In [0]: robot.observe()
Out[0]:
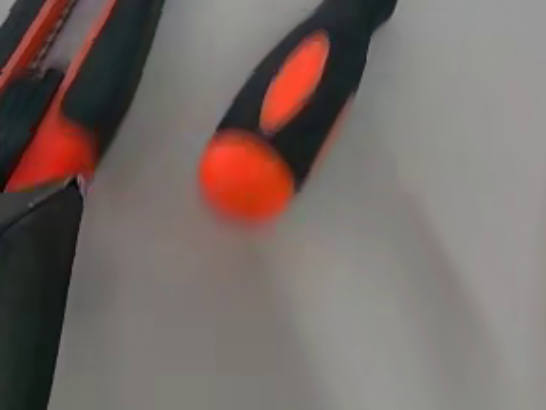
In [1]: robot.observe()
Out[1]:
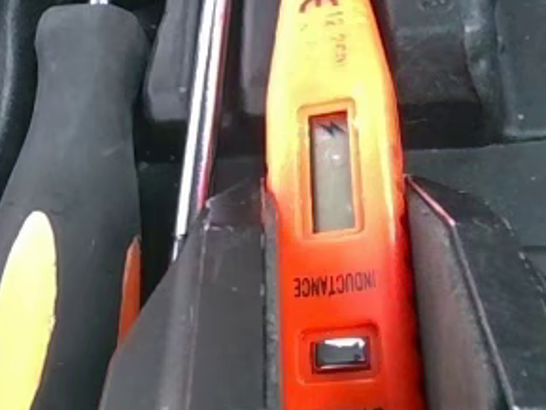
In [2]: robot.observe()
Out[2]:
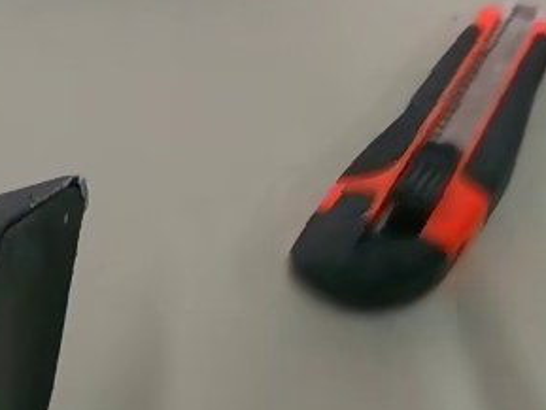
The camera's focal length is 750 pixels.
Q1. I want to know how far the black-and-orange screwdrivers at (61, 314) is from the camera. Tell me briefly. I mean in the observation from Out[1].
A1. 10.3 cm or so.

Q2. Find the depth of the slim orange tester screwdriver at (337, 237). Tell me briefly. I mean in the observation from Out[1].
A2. Somewhere near 8.9 cm.

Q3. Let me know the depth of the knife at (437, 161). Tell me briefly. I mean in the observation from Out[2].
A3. Roughly 19.7 cm.

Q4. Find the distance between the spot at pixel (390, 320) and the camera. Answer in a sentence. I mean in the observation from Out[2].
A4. I'd estimate 17.8 cm.

